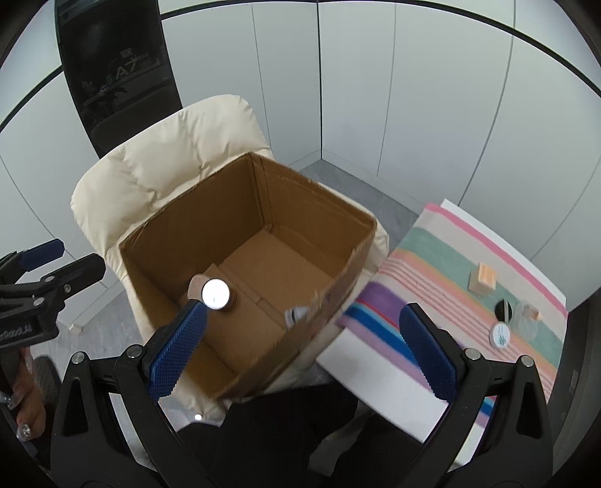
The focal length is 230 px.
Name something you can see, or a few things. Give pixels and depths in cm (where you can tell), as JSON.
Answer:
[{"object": "clear little container", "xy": [527, 320]}, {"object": "striped cloth", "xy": [431, 255], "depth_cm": 44.9}, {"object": "dark glass panel", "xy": [117, 74]}, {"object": "small wooden block", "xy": [483, 283], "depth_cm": 35.1}, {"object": "white disc", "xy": [501, 334]}]

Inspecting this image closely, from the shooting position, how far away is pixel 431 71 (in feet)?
1.99

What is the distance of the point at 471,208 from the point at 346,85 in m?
0.84

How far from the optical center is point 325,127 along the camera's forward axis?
1260 millimetres

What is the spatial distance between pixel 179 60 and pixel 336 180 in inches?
41.07

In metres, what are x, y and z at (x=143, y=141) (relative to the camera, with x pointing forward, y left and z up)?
(0.400, 0.358, 0.217)

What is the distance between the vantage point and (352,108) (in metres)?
1.03

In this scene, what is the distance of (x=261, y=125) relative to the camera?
1.01 metres

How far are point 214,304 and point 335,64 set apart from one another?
45.88 inches

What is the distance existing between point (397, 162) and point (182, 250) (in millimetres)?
1026

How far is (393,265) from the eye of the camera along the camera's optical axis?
0.45 m

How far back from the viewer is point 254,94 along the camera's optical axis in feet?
2.87

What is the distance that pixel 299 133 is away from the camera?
1204 mm

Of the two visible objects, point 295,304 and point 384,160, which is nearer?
point 295,304

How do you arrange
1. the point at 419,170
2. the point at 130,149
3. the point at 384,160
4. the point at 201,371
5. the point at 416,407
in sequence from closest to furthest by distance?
the point at 201,371, the point at 416,407, the point at 130,149, the point at 419,170, the point at 384,160

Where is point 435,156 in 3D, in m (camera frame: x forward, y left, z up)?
(0.844, -0.588, 0.354)

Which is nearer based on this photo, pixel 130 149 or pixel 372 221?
pixel 372 221

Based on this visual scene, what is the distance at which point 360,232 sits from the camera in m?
0.33
